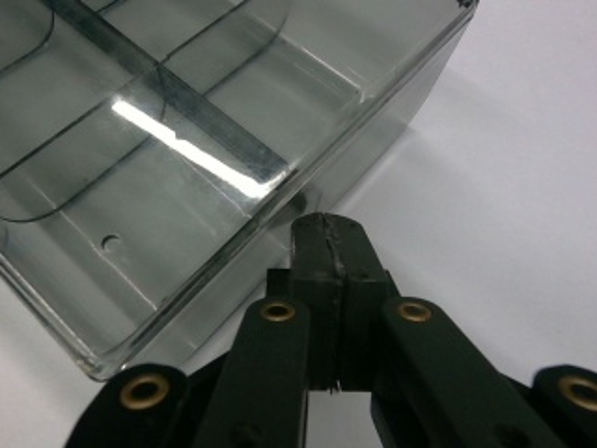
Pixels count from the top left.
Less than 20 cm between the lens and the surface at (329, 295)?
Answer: yes
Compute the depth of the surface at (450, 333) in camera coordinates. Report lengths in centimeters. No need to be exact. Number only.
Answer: 6
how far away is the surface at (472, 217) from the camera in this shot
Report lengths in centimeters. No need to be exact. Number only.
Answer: 20
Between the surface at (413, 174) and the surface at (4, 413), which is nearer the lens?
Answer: surface at (4, 413)
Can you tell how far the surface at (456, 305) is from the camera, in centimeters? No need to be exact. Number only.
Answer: 18
